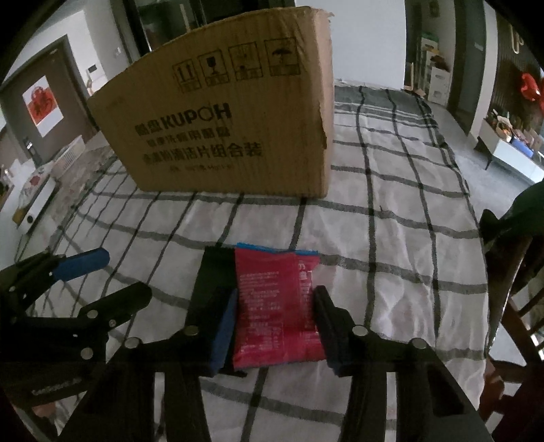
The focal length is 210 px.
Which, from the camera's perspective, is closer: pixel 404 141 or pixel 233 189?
pixel 233 189

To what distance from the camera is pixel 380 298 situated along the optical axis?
0.118 meters

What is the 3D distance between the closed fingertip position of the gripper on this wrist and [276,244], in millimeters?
41

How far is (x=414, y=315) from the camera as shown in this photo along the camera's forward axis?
108mm

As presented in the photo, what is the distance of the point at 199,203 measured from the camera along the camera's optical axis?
0.199 meters

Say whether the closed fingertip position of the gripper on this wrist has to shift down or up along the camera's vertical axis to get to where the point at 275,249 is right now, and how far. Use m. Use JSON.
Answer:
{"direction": "up", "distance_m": 0.025}

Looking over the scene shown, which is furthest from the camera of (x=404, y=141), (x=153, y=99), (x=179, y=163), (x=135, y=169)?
(x=404, y=141)

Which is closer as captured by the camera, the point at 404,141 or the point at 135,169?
the point at 135,169

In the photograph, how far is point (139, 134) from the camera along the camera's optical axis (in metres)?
0.147

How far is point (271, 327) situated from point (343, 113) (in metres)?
0.311

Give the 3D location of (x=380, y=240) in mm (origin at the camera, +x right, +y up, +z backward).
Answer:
(79, -5, -145)

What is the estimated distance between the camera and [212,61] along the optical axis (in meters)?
0.088

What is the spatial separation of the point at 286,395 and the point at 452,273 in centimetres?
14.5

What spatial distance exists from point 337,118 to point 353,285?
249mm

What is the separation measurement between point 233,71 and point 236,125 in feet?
0.132

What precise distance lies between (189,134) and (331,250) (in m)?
0.141

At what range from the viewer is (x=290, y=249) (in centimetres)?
15.4

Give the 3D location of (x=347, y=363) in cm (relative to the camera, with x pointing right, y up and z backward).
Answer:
(2.6, -4.6, -6.1)

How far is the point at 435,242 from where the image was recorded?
5.24 inches

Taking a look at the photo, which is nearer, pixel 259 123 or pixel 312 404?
pixel 312 404

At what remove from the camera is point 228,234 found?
171mm

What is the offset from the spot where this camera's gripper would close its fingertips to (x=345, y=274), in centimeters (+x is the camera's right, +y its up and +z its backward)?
(4.7, 0.9, -0.6)

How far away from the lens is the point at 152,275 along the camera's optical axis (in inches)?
6.27

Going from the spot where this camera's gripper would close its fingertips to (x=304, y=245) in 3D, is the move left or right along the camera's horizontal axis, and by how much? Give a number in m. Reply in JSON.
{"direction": "right", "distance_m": 0.020}

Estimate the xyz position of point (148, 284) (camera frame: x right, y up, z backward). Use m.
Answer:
(-0.110, -0.043, -0.155)

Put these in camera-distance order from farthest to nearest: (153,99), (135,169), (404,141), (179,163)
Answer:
(404,141) > (135,169) > (179,163) > (153,99)

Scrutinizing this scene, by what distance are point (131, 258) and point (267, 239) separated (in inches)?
5.53
